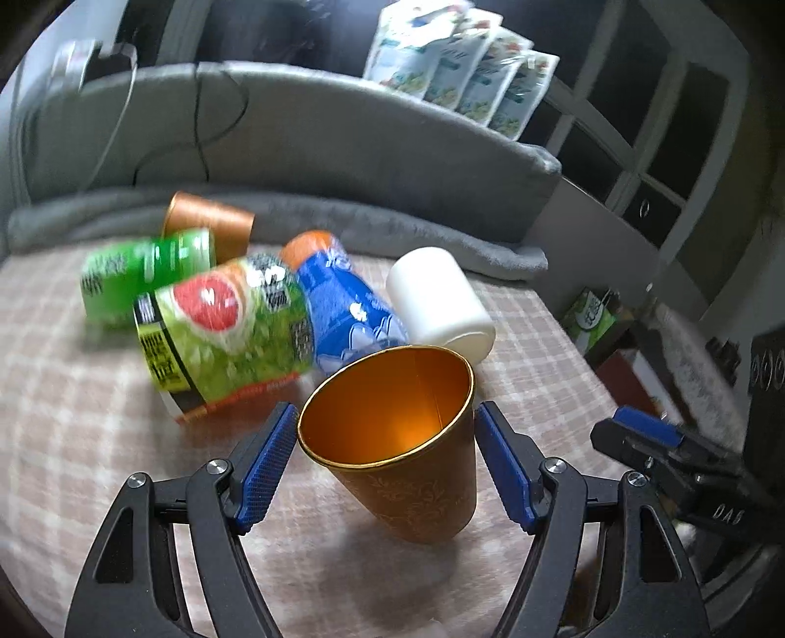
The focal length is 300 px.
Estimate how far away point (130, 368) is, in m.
0.157
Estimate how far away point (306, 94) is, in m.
0.239
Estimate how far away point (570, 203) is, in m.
0.424
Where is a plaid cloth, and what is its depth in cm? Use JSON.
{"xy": [339, 581], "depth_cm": 11.7}
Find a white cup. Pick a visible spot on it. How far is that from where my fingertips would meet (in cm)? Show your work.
Where the fingertips would meet: at (386, 405), depth ~ 13.1 cm
White cup: at (434, 300), depth ~ 22.4 cm
Ahead = object depth - fingertip depth = 22.4 - 13.1 = 9.3 cm
Right of the fingertips ~ 3.6 cm
Down from the fingertips ~ -5.4 cm
Straight-line distance = sqrt(ahead**2 + right**2 + down**2) = sqrt(9.3**2 + 3.6**2 + (-5.4)**2) = 11.3 cm
